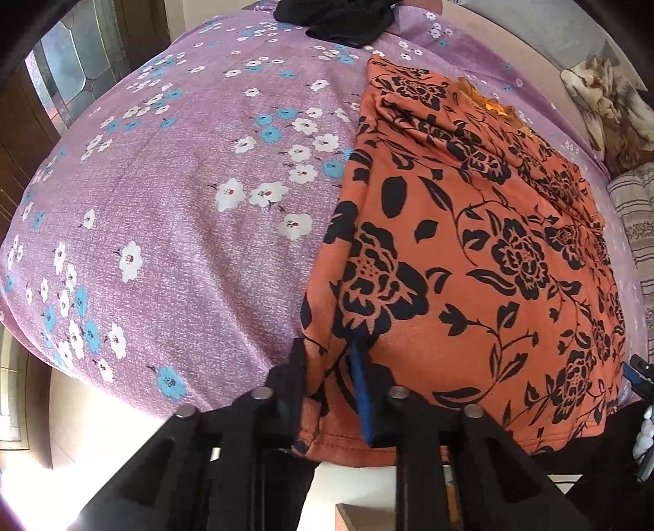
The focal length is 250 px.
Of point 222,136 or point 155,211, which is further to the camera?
point 222,136

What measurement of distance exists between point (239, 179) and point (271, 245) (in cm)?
5.9

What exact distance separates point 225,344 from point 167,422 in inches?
2.45

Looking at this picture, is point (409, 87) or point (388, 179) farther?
point (409, 87)

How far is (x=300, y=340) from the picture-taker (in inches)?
4.38

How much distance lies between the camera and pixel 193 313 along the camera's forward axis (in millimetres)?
122

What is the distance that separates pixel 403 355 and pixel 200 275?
0.387 feet

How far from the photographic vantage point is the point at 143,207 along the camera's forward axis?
0.458ft

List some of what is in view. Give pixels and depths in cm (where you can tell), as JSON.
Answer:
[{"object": "glass-paned wooden door", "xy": [61, 82]}, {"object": "purple flowered bedsheet", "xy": [184, 204], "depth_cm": 14.3}, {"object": "black garment", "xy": [339, 20]}]

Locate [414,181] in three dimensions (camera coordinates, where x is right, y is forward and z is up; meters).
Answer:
(0.059, 0.152, 0.067)

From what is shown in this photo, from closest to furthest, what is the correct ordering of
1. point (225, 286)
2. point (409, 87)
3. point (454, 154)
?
1. point (225, 286)
2. point (454, 154)
3. point (409, 87)

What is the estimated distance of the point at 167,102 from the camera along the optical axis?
196mm

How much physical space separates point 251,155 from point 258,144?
0.014 meters

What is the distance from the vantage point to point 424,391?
0.379 ft

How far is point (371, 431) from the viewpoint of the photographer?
0.067 metres

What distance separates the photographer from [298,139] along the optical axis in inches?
7.05

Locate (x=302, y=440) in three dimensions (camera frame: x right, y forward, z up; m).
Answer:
(-0.011, 0.097, -0.072)

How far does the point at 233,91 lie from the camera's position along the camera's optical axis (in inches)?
8.20
